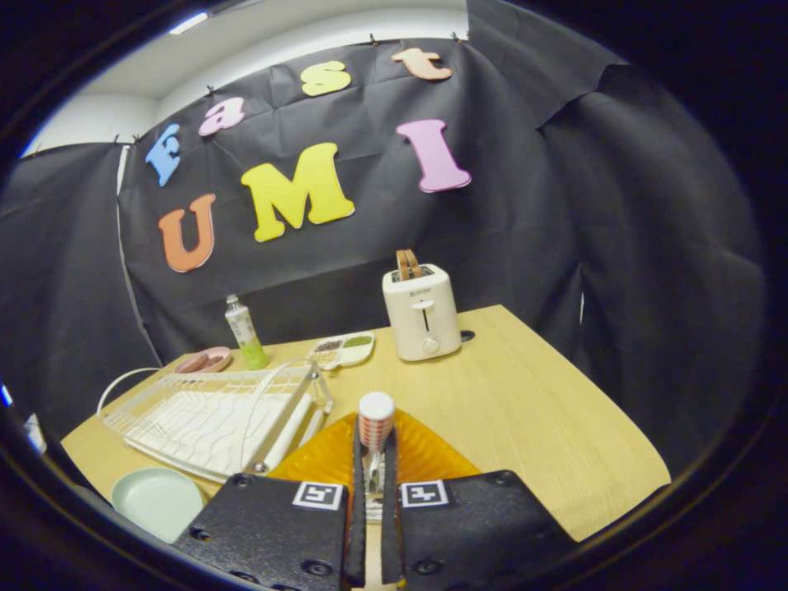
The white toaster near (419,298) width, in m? 0.112 meters
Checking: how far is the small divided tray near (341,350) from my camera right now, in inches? 22.9 inches
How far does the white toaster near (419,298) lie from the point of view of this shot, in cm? 42.7 centimeters
